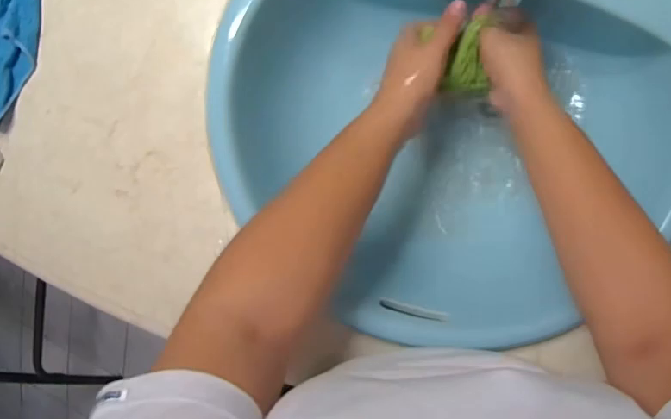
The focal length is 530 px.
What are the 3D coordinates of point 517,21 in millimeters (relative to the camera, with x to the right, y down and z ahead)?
(150, -154, 400)

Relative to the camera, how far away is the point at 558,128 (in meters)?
0.368

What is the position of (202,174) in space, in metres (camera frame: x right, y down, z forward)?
(-0.123, -0.028, 0.477)

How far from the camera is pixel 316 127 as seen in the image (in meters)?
0.522

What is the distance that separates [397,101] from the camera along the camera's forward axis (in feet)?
1.341

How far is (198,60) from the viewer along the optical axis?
0.477 meters

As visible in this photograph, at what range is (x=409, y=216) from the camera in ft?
1.805

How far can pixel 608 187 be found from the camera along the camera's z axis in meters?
0.346

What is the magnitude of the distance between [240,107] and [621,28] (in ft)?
1.183

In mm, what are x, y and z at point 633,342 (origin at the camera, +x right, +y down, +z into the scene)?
(187, 96, 301)

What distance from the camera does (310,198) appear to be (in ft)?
1.176

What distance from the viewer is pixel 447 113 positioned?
54.3 cm

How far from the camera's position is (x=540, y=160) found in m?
0.375
